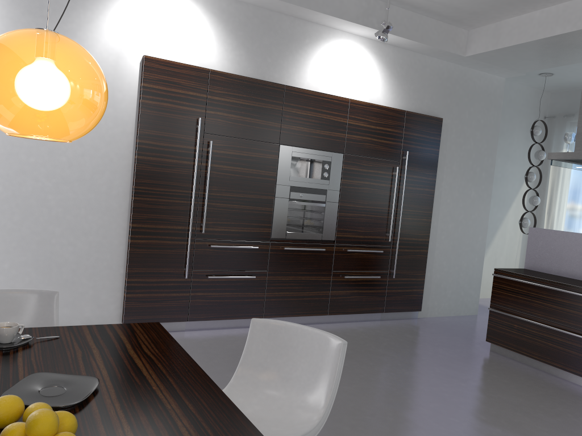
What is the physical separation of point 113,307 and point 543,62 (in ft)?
17.6

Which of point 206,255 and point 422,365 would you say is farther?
point 206,255

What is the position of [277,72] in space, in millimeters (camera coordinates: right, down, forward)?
(-141, -1472, 5090)

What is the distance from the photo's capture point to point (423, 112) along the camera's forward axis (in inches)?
239

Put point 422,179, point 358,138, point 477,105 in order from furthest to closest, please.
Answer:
point 477,105 → point 422,179 → point 358,138

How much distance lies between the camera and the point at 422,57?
5983 millimetres

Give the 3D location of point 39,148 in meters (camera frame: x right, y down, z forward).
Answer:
(-2.06, -0.57, 4.13)

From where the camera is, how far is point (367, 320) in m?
5.95

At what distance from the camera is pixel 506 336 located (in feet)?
16.3

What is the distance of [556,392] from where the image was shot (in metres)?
4.15

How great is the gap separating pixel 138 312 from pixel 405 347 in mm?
2591

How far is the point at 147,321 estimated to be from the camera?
15.2 feet

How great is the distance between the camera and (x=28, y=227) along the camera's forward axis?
13.6 ft

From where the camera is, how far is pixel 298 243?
5329mm

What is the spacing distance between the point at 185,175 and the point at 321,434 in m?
2.63

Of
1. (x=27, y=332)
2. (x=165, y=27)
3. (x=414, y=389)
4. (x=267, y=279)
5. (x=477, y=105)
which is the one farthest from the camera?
(x=477, y=105)

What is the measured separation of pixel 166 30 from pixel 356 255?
3.06m

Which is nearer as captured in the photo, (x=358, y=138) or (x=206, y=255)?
(x=206, y=255)

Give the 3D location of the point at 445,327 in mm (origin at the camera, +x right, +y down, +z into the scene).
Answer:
(1837, 1303, 6001)

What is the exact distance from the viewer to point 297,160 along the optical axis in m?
5.53

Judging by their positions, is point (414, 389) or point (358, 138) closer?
point (414, 389)

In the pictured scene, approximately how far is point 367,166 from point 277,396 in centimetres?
376

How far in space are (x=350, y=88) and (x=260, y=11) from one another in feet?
4.18
